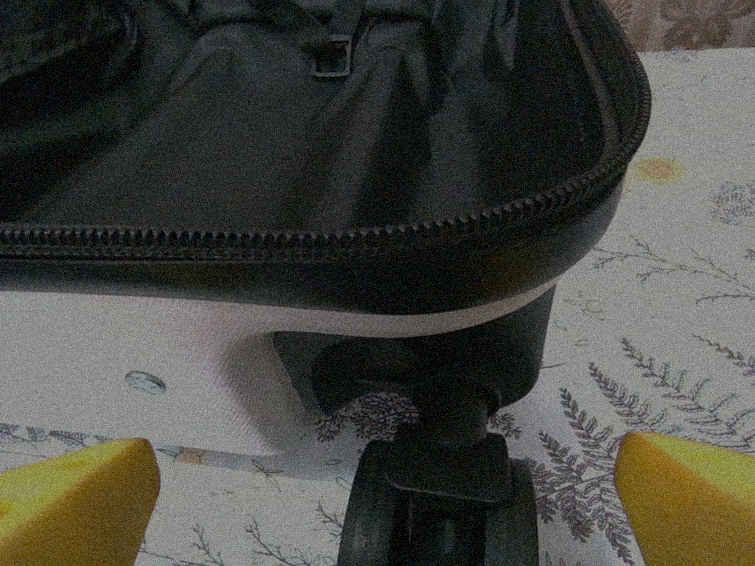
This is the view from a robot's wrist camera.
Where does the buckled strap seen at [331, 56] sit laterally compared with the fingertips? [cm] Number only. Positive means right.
-3.5
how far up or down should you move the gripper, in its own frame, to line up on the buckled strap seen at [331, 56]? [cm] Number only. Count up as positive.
8.0
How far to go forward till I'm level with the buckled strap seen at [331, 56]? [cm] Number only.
29.7
